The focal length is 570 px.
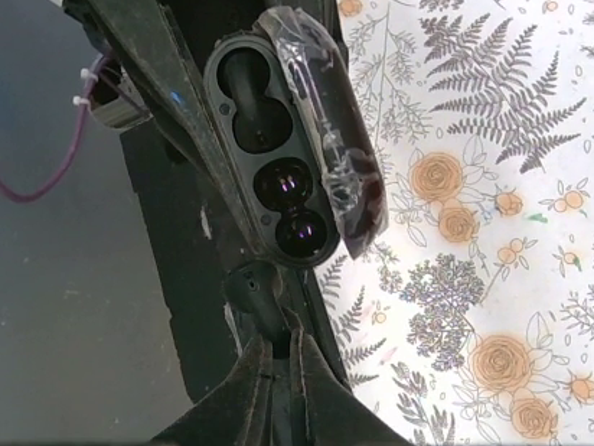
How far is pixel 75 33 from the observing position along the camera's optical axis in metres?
0.594

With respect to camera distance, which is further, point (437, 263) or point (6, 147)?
point (6, 147)

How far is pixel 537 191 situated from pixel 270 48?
32.1 centimetres

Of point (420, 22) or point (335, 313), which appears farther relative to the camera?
point (420, 22)

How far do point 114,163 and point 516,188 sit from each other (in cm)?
35.4

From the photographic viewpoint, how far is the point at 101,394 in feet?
1.570

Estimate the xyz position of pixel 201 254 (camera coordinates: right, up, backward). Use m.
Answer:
(-0.082, -0.028, -0.485)

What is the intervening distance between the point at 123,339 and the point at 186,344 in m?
0.062

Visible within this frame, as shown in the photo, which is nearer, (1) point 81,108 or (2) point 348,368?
(2) point 348,368

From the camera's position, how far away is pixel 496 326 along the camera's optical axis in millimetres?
401

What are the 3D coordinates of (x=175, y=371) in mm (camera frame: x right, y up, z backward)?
(-102, -124, -464)

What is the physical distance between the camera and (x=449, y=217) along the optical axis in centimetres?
43.1

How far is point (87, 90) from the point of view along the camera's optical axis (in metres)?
0.566

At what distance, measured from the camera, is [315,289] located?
447mm

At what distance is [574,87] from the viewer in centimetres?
43.1

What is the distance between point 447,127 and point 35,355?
1.354ft

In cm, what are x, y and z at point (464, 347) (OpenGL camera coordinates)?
(12.1, -8.9, -40.3)

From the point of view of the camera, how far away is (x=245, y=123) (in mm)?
158

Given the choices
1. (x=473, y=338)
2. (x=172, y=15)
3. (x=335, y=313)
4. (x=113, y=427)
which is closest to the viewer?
(x=172, y=15)

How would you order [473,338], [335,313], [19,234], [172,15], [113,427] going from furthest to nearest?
1. [19,234]
2. [113,427]
3. [335,313]
4. [473,338]
5. [172,15]

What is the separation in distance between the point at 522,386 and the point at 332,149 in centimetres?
31.7

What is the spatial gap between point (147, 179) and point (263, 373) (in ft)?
1.436

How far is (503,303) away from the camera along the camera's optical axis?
0.403 m
